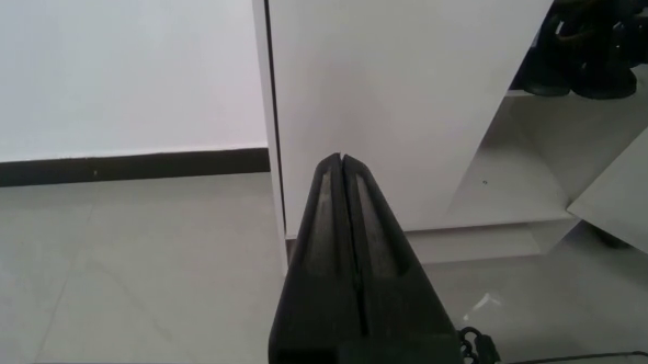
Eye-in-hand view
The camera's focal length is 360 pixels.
- the spot at pixel column 245, row 253 depth (from camera) (cm): 65.2
- the floor at column 127, row 276 z-depth (cm): 61.4
- the spot at pixel column 247, row 310 distance from lens (cm): 59.5
- depth of the spot at pixel column 225, row 257 (cm): 64.6
- more distant of the spot at pixel column 124, row 203 / the spot at pixel column 101, row 340: spot at pixel column 124, row 203
- the spot at pixel column 256, row 348 camera distance (cm): 56.2
- the floor at column 127, row 276 → the spot at pixel column 124, row 203 length (cm): 15.6
- depth to the spot at pixel column 208, row 90 (cm): 61.1
